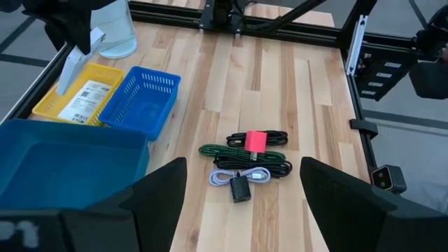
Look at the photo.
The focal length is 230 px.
From the image, the width of the small black plug-in charger block seen at <239, 181> is estimated at 0.03 m.
The longest measurement of the small black plug-in charger block seen at <239, 181> is around 0.05 m.
